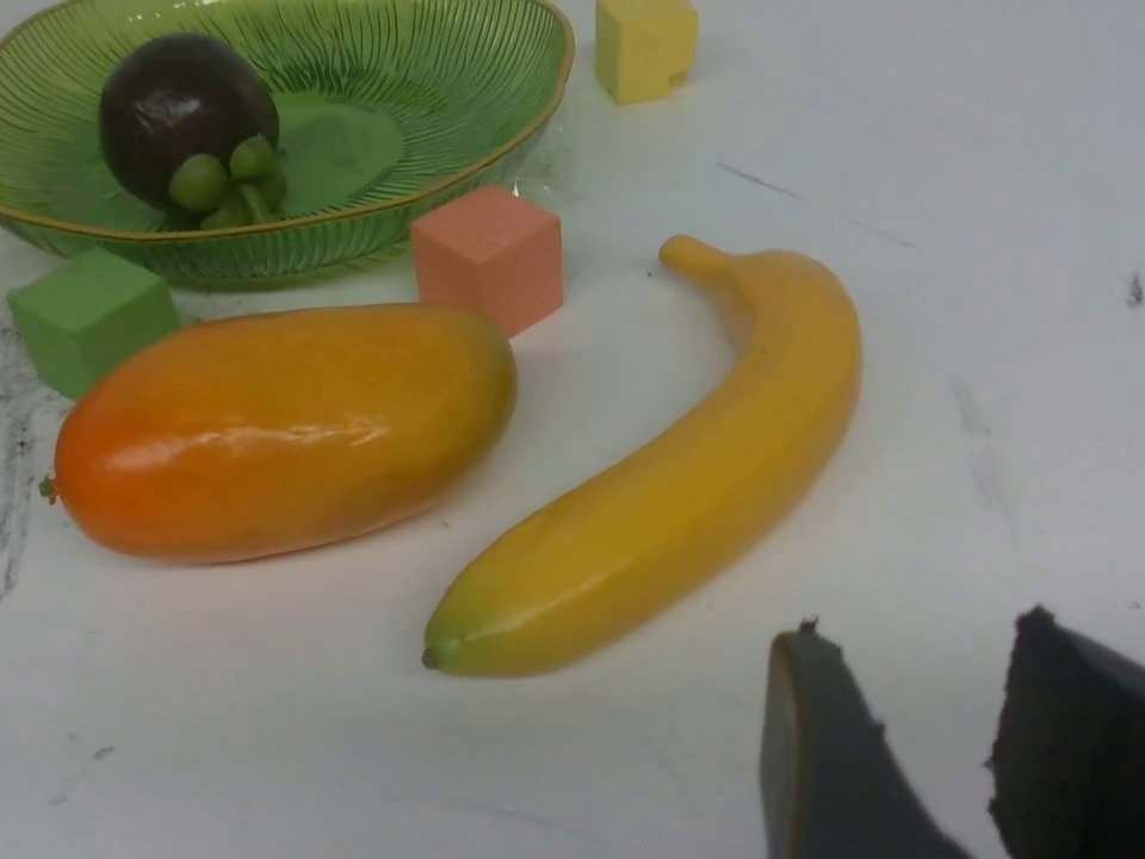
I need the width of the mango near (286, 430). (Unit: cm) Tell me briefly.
The physical width of the mango near (286, 430) comes out to 6.3cm.
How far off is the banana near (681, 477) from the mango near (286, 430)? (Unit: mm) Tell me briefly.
distance from the mango near (286, 430) to the banana near (681, 477) is roughly 96mm
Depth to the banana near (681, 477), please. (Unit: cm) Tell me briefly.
The banana near (681, 477) is at a depth of 26.3cm.
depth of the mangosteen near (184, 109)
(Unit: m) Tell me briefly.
The depth of the mangosteen near (184, 109) is 0.369m.
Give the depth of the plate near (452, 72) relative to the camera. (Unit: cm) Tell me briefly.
Along the camera's viewing axis, the plate near (452, 72) is 47.7cm out.
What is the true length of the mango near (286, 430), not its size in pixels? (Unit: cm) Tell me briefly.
The true length of the mango near (286, 430), not its pixel size, is 11.6cm.
